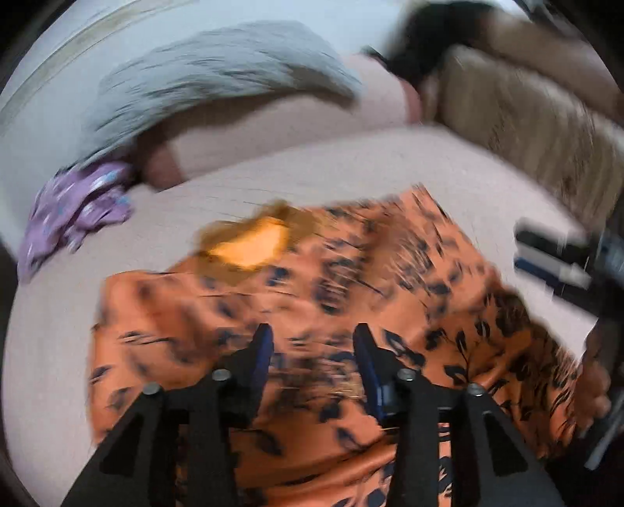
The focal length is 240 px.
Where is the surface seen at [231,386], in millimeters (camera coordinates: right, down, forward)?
(-27, 40, 71)

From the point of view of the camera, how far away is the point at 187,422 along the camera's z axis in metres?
0.06

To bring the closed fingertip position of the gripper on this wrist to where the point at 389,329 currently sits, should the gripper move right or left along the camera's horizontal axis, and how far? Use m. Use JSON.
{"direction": "right", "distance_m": 0.066}

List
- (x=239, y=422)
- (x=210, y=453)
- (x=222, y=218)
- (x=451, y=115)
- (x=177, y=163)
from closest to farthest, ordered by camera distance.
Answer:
(x=210, y=453) → (x=239, y=422) → (x=222, y=218) → (x=177, y=163) → (x=451, y=115)

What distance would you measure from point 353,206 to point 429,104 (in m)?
0.55

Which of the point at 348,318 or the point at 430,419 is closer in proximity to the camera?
the point at 430,419

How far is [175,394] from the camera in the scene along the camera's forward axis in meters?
0.07

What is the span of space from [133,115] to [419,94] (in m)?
0.71

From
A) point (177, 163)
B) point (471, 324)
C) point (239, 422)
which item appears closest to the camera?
point (239, 422)

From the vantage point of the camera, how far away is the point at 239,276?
0.748 feet

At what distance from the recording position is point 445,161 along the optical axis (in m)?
0.46

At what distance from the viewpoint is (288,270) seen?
0.23m

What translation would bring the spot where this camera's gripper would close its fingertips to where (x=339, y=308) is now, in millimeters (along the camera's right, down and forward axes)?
(25, 1, 75)

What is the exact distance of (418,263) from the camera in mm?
229

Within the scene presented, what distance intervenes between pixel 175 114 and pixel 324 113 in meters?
0.30

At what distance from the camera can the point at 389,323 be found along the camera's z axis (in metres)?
0.19

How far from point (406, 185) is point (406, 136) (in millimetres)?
279

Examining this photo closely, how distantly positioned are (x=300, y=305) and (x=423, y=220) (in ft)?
0.62

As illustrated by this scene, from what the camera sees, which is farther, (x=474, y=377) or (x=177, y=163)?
(x=177, y=163)

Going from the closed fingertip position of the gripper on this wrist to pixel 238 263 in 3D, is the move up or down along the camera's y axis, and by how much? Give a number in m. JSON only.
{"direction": "up", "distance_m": 0.039}

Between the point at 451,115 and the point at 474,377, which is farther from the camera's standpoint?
the point at 451,115

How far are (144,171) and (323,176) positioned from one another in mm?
376

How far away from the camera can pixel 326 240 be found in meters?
0.26

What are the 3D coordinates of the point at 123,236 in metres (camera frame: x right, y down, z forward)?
(-0.319, -0.055, 0.313)

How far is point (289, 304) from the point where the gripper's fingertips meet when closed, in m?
0.08

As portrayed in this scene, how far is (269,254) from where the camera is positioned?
245 mm

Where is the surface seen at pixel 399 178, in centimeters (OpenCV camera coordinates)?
(16.5, -16.7, 39.6)
